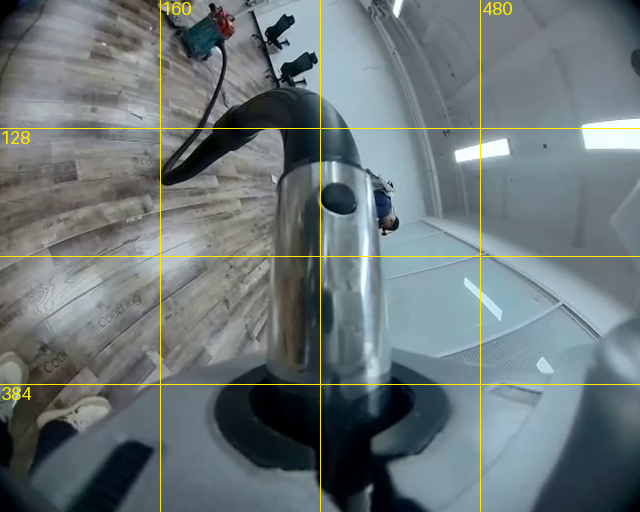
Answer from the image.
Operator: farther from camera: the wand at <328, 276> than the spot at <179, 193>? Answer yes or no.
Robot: no
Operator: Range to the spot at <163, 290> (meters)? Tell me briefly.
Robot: 0.6 m or so.
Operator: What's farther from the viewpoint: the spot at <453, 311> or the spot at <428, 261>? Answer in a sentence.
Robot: It would be the spot at <428, 261>.
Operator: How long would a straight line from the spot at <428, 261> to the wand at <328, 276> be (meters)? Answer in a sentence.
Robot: That's roughly 2.3 m.
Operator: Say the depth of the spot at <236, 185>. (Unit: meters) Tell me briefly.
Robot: Around 1.4 m.
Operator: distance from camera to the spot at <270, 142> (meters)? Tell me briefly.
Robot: Roughly 2.2 m.
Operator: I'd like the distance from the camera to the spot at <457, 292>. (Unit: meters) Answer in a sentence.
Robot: I'd estimate 1.3 m.
